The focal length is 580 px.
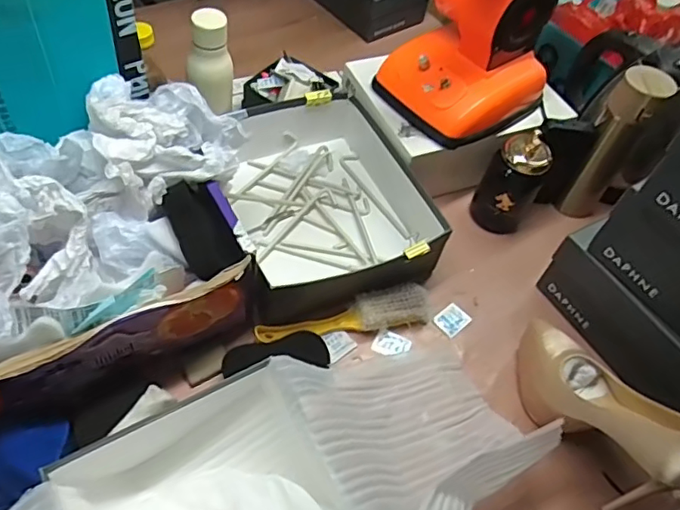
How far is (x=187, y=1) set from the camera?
3.778ft

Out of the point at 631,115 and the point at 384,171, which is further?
the point at 384,171

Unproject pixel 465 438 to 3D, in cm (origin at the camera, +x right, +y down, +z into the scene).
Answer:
(14.3, 21.1, 68.1)

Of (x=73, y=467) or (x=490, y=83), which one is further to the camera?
(x=490, y=83)

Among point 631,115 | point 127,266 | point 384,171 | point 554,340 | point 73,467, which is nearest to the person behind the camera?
point 73,467

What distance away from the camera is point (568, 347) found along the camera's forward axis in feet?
2.212

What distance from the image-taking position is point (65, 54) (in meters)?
0.620

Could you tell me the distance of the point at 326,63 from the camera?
3.537 ft

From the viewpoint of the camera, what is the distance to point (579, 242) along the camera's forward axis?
2.384 ft

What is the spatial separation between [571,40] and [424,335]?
1.742 feet

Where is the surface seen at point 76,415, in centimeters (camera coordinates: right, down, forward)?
(-28.9, 17.6, 62.2)

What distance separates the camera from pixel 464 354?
0.740 meters

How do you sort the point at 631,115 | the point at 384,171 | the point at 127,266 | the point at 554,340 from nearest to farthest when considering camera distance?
the point at 127,266
the point at 554,340
the point at 631,115
the point at 384,171

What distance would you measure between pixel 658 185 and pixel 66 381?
63.7cm

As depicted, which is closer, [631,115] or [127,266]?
[127,266]

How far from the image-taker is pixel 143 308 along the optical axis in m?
0.582

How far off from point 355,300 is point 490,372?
0.188 meters

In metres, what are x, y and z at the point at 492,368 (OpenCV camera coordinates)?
(0.186, 0.139, 0.729)

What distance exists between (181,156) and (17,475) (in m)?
0.371

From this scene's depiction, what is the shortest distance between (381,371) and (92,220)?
371 millimetres

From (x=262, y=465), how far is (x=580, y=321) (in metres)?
0.450

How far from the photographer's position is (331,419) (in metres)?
0.588

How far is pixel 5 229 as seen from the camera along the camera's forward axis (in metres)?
0.549
